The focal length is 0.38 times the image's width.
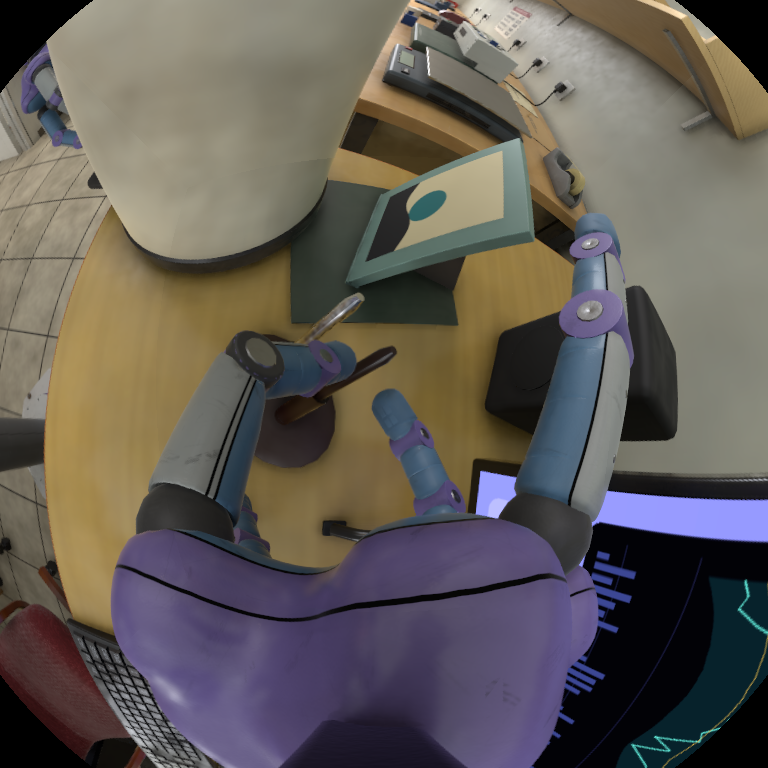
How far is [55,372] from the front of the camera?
160mm

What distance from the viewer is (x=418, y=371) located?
0.321 m

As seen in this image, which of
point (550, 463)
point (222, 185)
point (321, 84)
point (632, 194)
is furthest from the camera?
point (632, 194)

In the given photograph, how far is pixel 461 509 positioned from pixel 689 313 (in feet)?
1.883

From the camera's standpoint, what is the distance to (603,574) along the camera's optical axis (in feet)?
0.379

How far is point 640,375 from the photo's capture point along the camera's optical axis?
0.167m

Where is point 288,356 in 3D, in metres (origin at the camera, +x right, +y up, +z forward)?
(-0.036, 0.010, 0.105)

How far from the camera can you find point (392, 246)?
0.845ft

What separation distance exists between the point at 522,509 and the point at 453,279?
318mm

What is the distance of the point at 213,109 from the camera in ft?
0.261

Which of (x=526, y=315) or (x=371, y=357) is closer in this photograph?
(x=371, y=357)

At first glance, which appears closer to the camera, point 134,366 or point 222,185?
point 222,185

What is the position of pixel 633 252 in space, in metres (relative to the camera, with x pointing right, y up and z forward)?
(0.536, 0.282, 0.414)

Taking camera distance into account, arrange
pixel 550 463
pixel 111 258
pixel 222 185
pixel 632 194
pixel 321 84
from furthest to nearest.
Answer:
pixel 632 194 > pixel 111 258 > pixel 222 185 > pixel 321 84 > pixel 550 463

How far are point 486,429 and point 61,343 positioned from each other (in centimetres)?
51.4

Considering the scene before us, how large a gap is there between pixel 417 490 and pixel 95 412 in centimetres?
30.1

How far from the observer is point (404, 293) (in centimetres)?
32.2

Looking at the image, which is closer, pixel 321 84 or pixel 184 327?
pixel 321 84

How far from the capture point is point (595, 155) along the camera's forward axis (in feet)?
1.497

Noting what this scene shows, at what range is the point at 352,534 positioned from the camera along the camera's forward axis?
0.243 m

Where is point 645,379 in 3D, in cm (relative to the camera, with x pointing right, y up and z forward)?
(20.6, 0.4, 16.3)

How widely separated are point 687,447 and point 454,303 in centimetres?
48.7

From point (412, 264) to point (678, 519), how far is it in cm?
26.6
